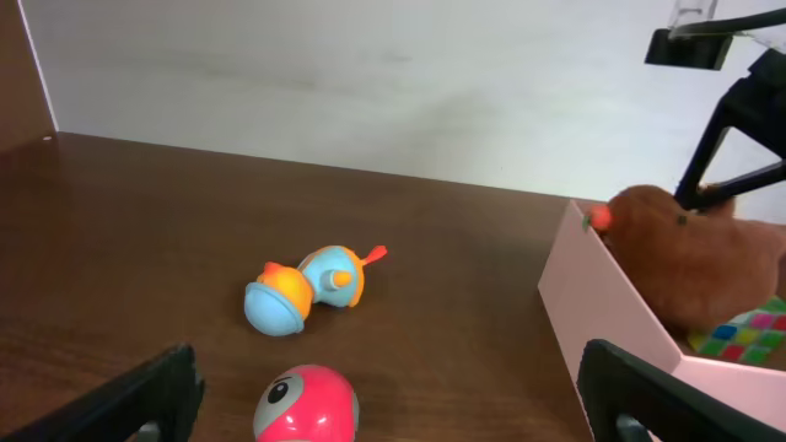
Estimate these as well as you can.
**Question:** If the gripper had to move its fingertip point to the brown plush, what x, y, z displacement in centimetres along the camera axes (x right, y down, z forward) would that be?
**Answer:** (23.4, -0.4, 20.2)

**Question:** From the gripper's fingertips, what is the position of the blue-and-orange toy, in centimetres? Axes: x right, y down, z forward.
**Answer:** (-5.5, 1.5, 23.4)

